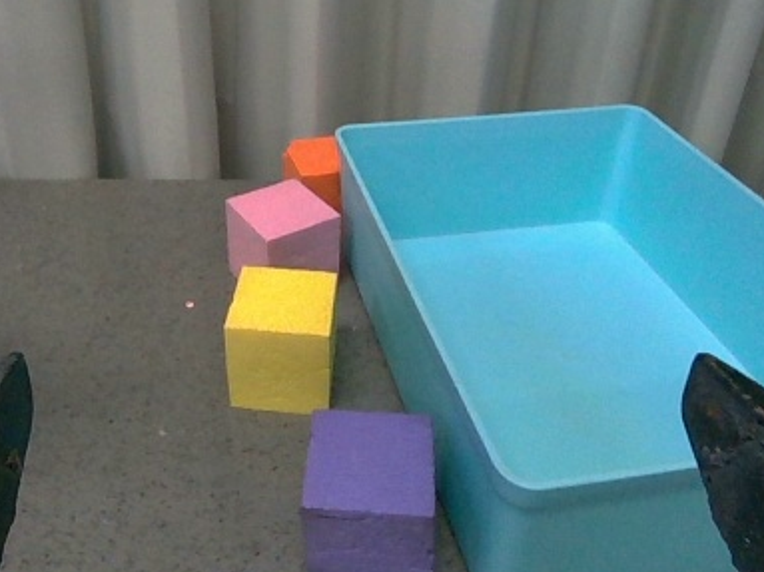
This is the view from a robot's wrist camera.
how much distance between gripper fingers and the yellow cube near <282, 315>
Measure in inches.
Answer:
About 13.1 inches straight-line.
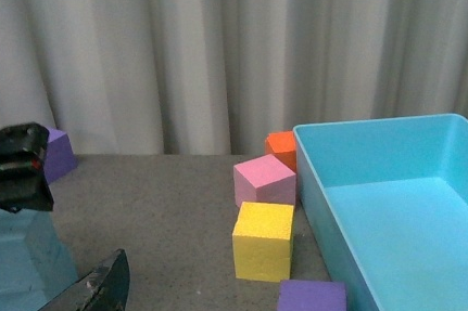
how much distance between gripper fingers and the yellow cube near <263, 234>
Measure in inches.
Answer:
About 12.8 inches straight-line.
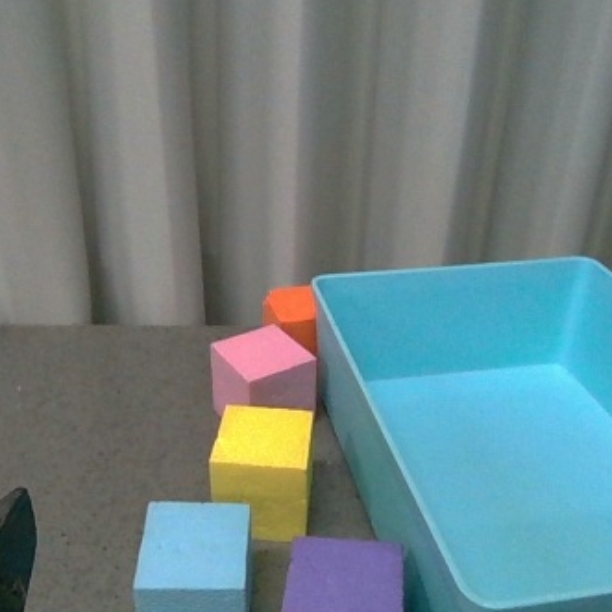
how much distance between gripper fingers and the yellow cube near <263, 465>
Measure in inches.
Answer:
About 13.0 inches straight-line.
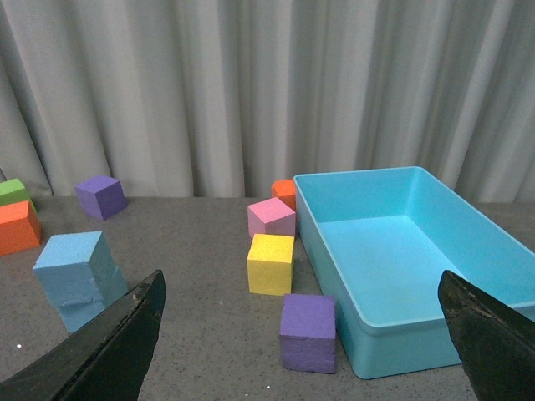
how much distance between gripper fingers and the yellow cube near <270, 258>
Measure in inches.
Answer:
About 12.9 inches straight-line.
